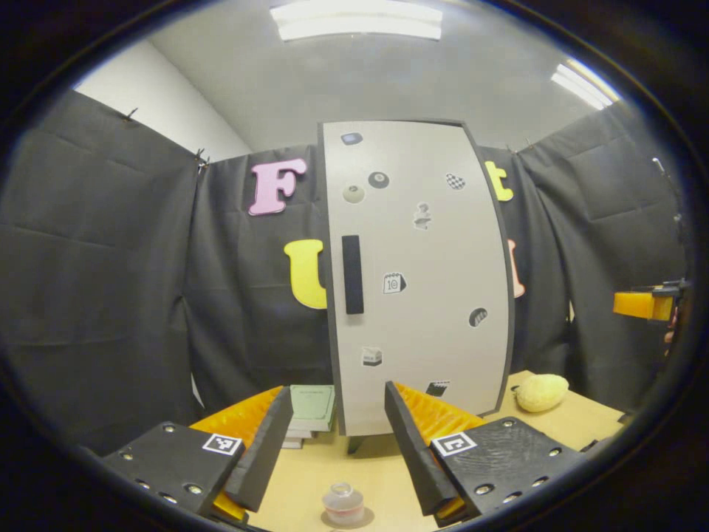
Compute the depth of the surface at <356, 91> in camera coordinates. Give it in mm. Somewhere near 1814 mm.
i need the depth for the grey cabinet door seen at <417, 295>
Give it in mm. Somewhere near 475 mm.
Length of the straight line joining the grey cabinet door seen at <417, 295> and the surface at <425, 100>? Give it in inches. It's about 103.2 in.
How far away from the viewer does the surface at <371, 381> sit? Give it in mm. 451 mm, roughly.
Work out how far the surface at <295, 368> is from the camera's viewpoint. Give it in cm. 99.4 cm from the camera.
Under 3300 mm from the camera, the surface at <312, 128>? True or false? True
